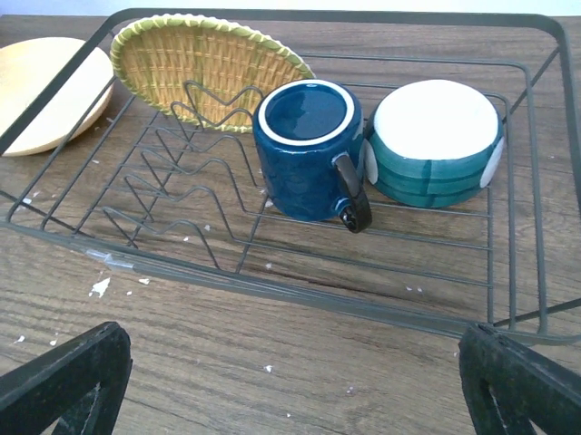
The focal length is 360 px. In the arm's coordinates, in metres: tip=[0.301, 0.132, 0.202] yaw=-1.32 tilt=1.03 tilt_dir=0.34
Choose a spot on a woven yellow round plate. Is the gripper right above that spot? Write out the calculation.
Woven yellow round plate: pixel (195, 59)
Spot straight below the gripper: (330, 411)
Error right in the picture ≈ -0.092 m
Error up in the picture ≈ 0.249 m
Picture right, in the arm's axes = (cos(yaw), sin(yaw)) = (cos(-1.32), sin(-1.32)) = (0.248, -0.969)
Picture up, in the arm's axes = (-sin(yaw), cos(yaw)) = (0.969, 0.248)
Move = error right × picture right + error up × picture up = -0.092 × (0.248, -0.969) + 0.249 × (0.969, 0.248) = (0.218, 0.151) m
Goal = tip + move = (0.301, 0.132) + (0.218, 0.151) = (0.519, 0.283) m
Length of the move = √(0.218² + 0.151²) = 0.265 m
Lined up (within 0.02 m)? 0.265 ≥ 0.02, so no
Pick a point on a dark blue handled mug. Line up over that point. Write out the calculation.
Dark blue handled mug: pixel (304, 149)
Spot straight below the gripper: (330, 411)
Error right in the picture ≈ -0.005 m
Error up in the picture ≈ 0.151 m
Picture right, in the arm's axes = (cos(yaw), sin(yaw)) = (cos(-1.32), sin(-1.32)) = (0.248, -0.969)
Picture up, in the arm's axes = (-sin(yaw), cos(yaw)) = (0.969, 0.248)
Move = error right × picture right + error up × picture up = -0.005 × (0.248, -0.969) + 0.151 × (0.969, 0.248) = (0.145, 0.042) m
Goal = tip + move = (0.301, 0.132) + (0.145, 0.042) = (0.446, 0.174) m
Length of the move = √(0.145² + 0.042²) = 0.151 m
Lined up before moving (within 0.02 m)? 0.151 ≥ 0.02, so no
